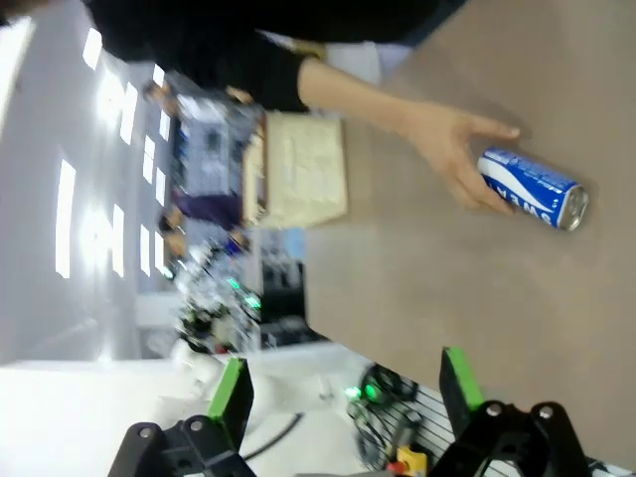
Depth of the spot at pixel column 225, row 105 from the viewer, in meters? The spot at pixel column 225, row 105 lies at roughly 3.5 m from the camera.
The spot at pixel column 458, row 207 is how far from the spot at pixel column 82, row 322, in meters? The 3D distance between the spot at pixel column 82, row 322 and the spot at pixel column 458, row 207 comes to 3.6 m.
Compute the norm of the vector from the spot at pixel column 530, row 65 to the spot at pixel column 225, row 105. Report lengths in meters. The distance separating the spot at pixel column 530, row 65 and the spot at pixel column 225, row 105 is roughly 3.7 m.
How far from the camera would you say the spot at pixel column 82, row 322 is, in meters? The spot at pixel column 82, row 322 sits 2.9 m from the camera.
